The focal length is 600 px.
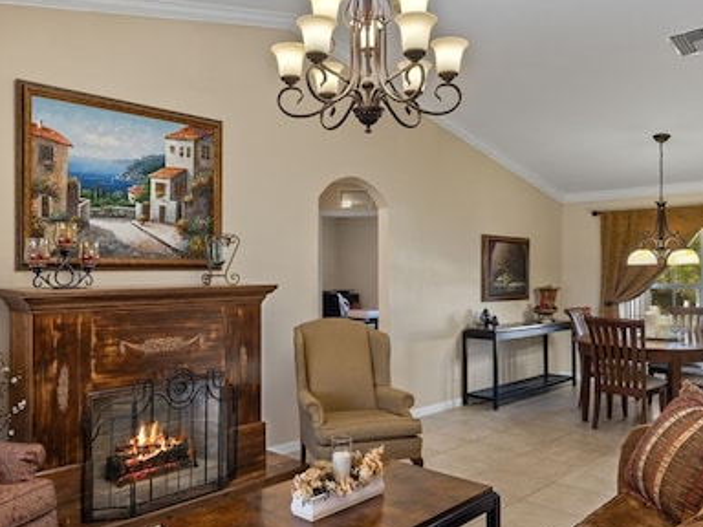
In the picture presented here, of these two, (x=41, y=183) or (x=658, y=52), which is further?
(x=658, y=52)

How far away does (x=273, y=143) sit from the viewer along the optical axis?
440 centimetres

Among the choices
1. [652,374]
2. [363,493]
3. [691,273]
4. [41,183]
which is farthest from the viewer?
[691,273]

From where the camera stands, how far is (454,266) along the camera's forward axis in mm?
6083

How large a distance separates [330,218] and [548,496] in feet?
22.5

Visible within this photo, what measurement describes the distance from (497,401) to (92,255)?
13.6 ft

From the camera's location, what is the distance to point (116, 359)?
3.23 meters

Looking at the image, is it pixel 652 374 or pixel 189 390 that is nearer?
pixel 189 390

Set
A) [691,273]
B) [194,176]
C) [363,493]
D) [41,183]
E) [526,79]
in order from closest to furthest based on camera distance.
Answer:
[363,493]
[41,183]
[194,176]
[526,79]
[691,273]

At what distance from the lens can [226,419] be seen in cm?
376

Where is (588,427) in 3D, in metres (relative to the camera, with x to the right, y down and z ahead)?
(2.11, 1.47, 5.38)

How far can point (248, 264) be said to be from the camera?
4.22 metres

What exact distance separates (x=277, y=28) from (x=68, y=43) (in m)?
1.48

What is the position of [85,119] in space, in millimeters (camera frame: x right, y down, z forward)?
(-1548, -833, 3434)

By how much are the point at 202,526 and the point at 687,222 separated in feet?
21.4

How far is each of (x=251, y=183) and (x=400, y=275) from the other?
5.80ft

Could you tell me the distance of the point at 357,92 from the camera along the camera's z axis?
2.54 m

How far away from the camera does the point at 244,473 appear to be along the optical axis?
3.82 m

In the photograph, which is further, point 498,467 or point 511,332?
point 511,332

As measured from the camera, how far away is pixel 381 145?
5.25m

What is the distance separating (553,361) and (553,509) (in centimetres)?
443

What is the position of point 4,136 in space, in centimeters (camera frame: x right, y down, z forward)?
(-185, -68, 314)

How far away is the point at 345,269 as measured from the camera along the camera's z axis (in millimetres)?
10047
